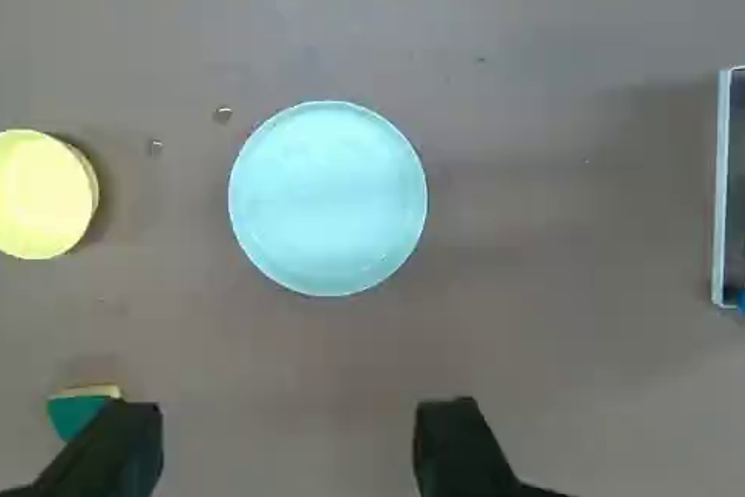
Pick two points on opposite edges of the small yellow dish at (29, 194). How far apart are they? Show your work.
Real size ≈ 11.4 cm
Edge pixels: (0, 248), (55, 139)
Size in the image = √((55 − 0)² + (248 − 139)²) = 122 px
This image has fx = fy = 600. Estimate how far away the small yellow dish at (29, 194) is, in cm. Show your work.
Depth = focal length × real size ÷ size in the image = 600 × 11.4 ÷ 122 = 56.1 cm
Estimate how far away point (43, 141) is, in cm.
54.8
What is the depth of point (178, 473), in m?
0.639
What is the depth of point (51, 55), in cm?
54.6
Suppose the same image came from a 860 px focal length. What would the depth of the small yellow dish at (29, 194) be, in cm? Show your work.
Depth = focal length × real size ÷ size in the image = 860 × 11.4 ÷ 122 = 80.4 cm
